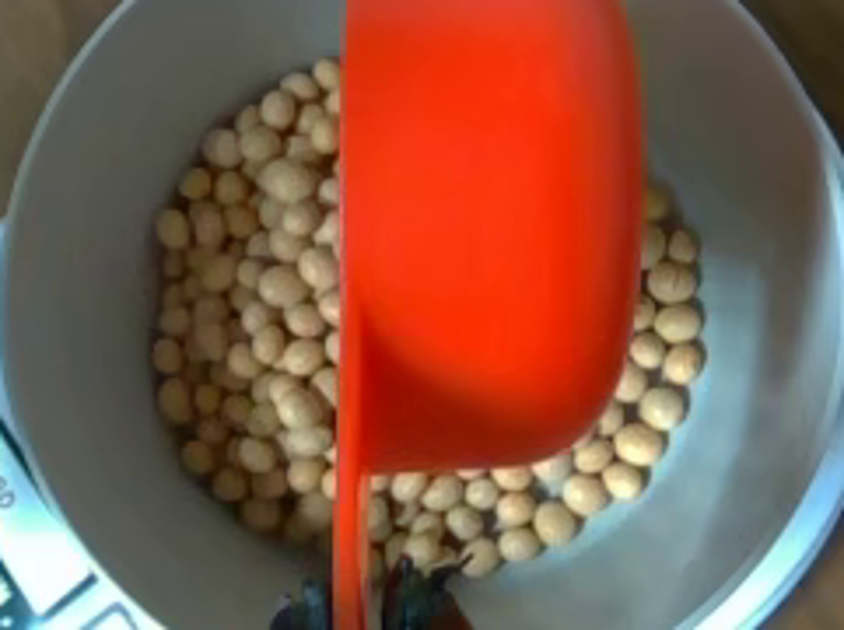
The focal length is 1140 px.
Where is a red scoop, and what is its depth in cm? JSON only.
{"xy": [492, 106], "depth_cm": 10.1}
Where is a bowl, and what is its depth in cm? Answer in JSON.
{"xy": [225, 19], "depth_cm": 18.2}
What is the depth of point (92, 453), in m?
0.175
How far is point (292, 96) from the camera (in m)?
0.199
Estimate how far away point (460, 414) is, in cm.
10.1
